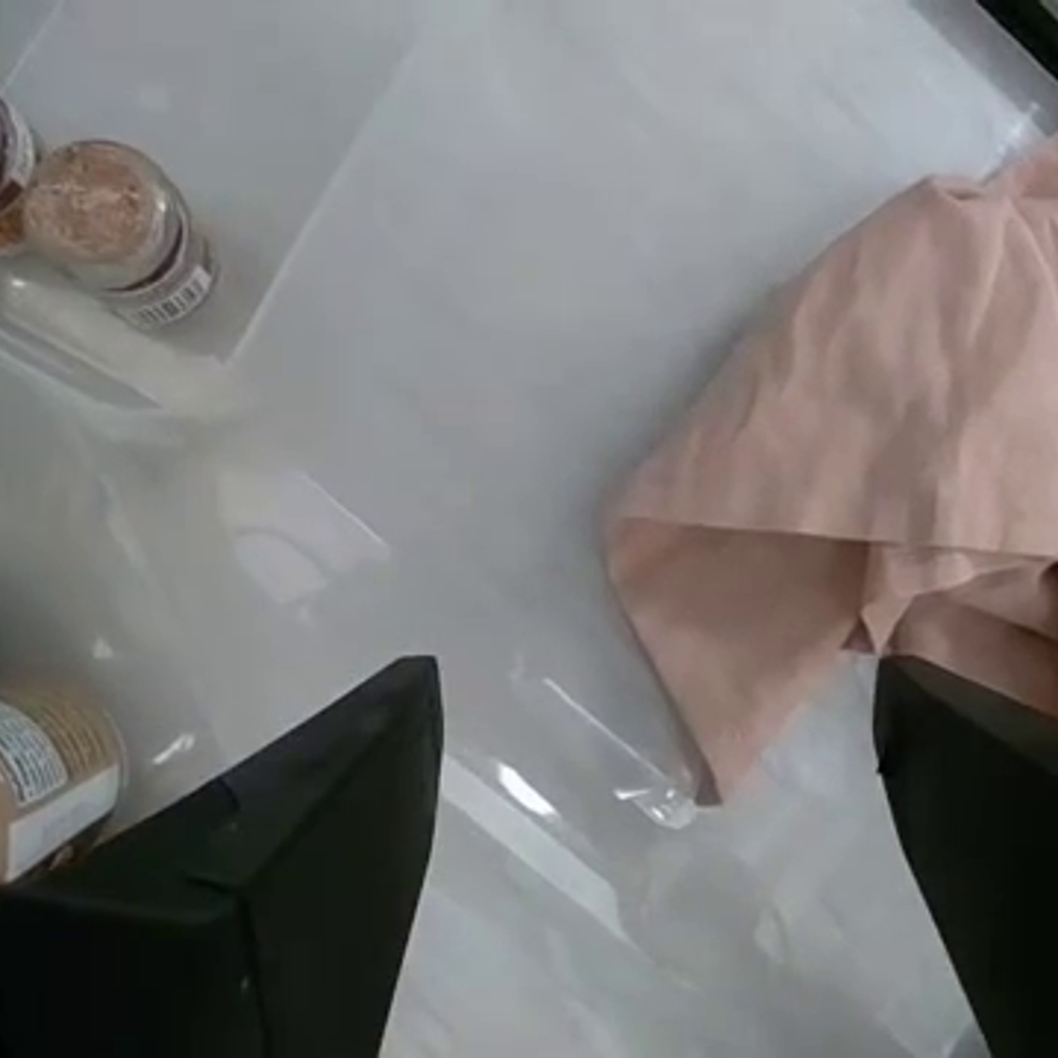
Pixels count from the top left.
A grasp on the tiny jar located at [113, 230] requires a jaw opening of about 4 cm.
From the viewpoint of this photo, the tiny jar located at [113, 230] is 25 cm away.
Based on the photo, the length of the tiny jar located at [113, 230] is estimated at 6 cm.
